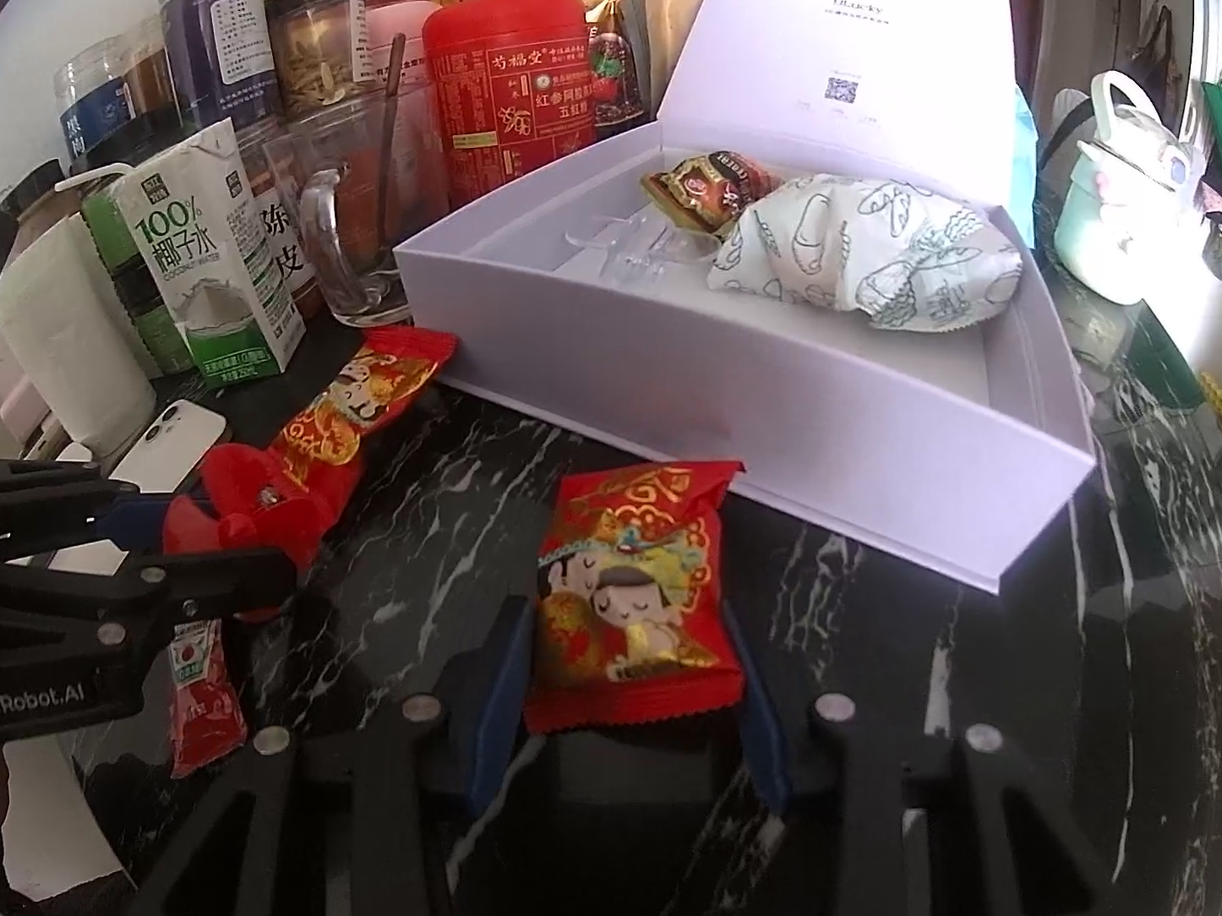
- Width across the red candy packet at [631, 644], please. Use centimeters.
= 4.1
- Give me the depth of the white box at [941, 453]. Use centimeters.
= 10.9
